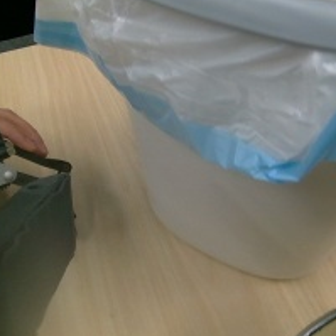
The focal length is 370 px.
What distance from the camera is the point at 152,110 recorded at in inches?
7.46

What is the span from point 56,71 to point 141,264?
0.302 meters

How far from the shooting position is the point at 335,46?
0.386 ft

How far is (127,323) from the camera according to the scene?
0.302 metres

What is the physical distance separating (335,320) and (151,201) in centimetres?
20.4

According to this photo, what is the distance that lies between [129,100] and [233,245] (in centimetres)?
14.9

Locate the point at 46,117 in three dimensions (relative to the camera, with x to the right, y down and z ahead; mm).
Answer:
(-147, -61, 450)

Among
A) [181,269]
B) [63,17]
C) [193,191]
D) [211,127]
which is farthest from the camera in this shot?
[181,269]

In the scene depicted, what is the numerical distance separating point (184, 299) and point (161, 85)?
8.27 inches

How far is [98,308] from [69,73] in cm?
31.7

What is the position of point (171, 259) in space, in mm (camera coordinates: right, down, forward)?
(3, 83, 333)

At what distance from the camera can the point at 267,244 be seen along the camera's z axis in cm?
26.8

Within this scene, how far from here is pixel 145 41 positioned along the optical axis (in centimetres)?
15.7

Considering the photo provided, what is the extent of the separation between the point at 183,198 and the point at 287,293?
0.127 m

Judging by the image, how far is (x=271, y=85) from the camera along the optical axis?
134mm

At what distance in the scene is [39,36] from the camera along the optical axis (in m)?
0.237

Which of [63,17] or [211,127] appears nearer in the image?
[211,127]

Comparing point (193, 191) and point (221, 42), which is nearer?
point (221, 42)

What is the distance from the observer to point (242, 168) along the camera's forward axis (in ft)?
0.487

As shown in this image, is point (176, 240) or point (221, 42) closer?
point (221, 42)

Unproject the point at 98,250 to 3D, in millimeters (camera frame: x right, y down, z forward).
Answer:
(-64, 77, 342)

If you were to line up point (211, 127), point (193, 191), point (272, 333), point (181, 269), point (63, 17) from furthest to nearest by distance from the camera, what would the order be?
point (181, 269) > point (272, 333) > point (193, 191) > point (63, 17) > point (211, 127)

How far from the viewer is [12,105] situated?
1.525 ft
